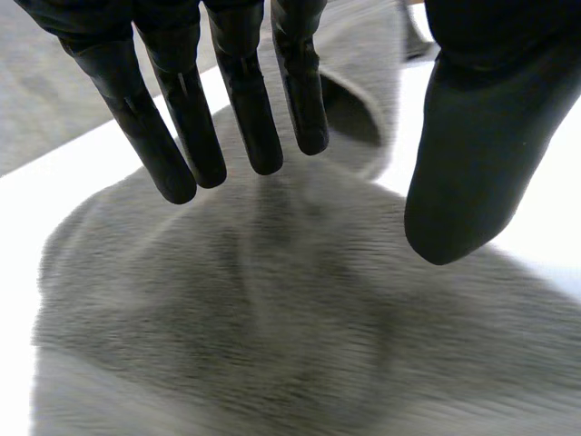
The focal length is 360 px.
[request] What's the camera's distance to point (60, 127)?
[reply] 66.6 centimetres.
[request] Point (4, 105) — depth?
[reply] 60.4 centimetres.
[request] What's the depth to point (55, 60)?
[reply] 63.9 centimetres.
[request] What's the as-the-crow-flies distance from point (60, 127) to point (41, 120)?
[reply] 3.1 centimetres.
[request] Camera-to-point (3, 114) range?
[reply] 60.5 centimetres.
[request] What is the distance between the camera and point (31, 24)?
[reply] 60.5 centimetres.
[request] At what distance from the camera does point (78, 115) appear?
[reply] 68.2 centimetres.
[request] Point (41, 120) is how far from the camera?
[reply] 64.4 centimetres.
